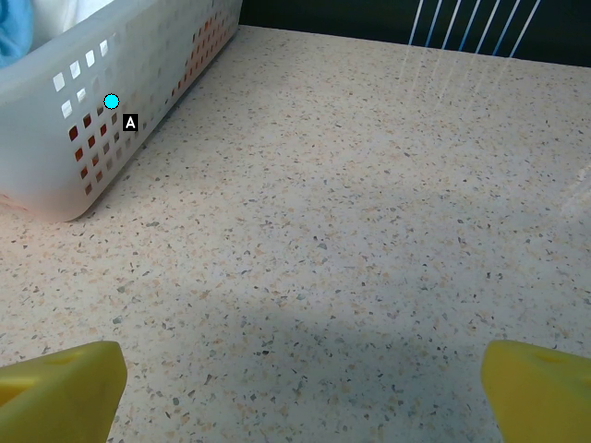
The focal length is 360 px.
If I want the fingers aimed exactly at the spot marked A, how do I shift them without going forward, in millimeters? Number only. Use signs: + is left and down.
(102, -46)
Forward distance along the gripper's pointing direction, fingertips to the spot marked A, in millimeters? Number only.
134
